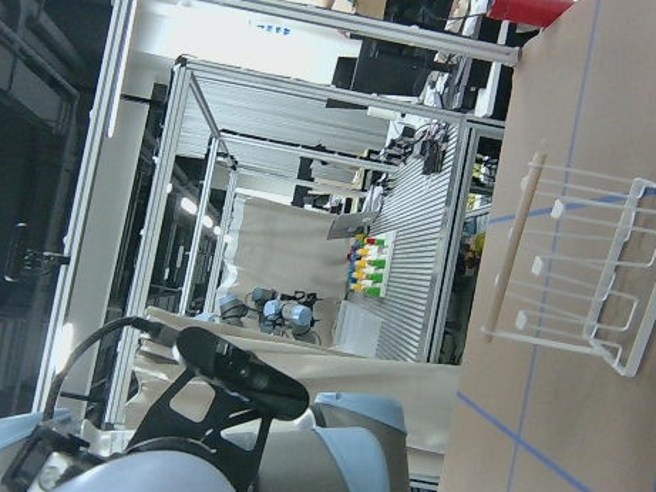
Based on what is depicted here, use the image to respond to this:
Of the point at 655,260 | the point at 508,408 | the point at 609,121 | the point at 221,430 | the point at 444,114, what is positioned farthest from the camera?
the point at 444,114

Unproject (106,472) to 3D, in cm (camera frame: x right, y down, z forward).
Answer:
(-7.9, 8.1, 23.1)

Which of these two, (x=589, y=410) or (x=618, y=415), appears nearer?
(x=618, y=415)

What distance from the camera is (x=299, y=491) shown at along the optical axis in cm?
44.4

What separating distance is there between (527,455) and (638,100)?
1.903 ft

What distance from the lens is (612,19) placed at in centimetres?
107.1

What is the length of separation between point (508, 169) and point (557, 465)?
688 mm

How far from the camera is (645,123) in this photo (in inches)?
35.72

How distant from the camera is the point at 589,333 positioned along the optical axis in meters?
0.942

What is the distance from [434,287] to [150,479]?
6.327ft

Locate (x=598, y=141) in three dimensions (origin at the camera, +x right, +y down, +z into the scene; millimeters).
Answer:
(424, -164, 1042)

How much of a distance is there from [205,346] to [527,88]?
3.998 feet

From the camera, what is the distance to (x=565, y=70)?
123.2cm

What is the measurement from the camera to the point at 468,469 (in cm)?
134.8

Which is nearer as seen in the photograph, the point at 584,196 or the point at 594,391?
the point at 594,391

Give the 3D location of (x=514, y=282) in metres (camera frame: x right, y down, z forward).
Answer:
(0.359, 0.070, 1.275)

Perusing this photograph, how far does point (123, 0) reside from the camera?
1.595m

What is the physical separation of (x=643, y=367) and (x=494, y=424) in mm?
502

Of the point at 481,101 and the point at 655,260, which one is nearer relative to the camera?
the point at 655,260

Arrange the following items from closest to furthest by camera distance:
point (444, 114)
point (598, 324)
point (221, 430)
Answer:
point (221, 430) < point (598, 324) < point (444, 114)

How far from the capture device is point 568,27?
1.256 m

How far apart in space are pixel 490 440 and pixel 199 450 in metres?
1.002

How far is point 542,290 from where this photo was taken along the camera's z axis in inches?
44.85
